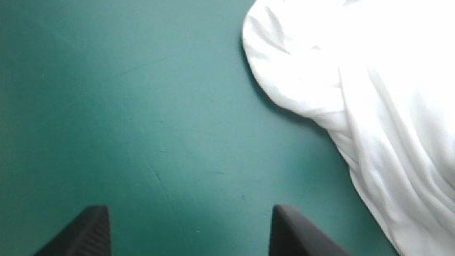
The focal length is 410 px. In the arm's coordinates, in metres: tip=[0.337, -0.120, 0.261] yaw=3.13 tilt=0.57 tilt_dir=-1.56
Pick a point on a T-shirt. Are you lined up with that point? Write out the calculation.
T-shirt: at (339, 74)
Where the gripper would land: (195, 220)
Error right in the image ≈ 0.113 m
Error up in the image ≈ 0.105 m
Image right, in the arm's axes = (cos(yaw), sin(yaw)) = (cos(3.13), sin(3.13)) = (-1.000, 0.012)
Image up, in the arm's axes = (-sin(yaw), cos(yaw)) = (-0.012, -1.000)
Move = error right · image right + error up · image up = 0.113 · (-1.000, 0.012) + 0.105 · (-0.012, -1.000) = (-0.114, -0.104) m
Goal = tip + move = (0.337, -0.120) + (-0.114, -0.104) = (0.223, -0.224) m
Length of the move = √((-0.114)² + (-0.104)²) = 0.154 m
Lined up (within 0.02 m)? 0.154 ≥ 0.02, so no
